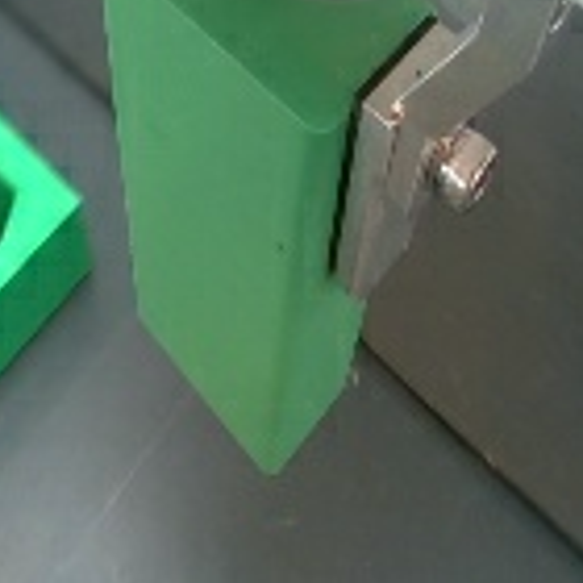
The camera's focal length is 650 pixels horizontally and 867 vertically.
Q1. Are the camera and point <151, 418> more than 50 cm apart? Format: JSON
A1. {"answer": false}

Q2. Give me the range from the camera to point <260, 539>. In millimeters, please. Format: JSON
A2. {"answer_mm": 335}

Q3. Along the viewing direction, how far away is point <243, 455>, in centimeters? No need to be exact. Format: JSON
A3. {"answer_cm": 35}

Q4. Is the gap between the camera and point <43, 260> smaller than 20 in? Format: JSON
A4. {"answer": true}

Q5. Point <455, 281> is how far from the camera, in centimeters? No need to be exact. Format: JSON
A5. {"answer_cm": 36}

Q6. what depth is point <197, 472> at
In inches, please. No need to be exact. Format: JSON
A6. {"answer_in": 14}

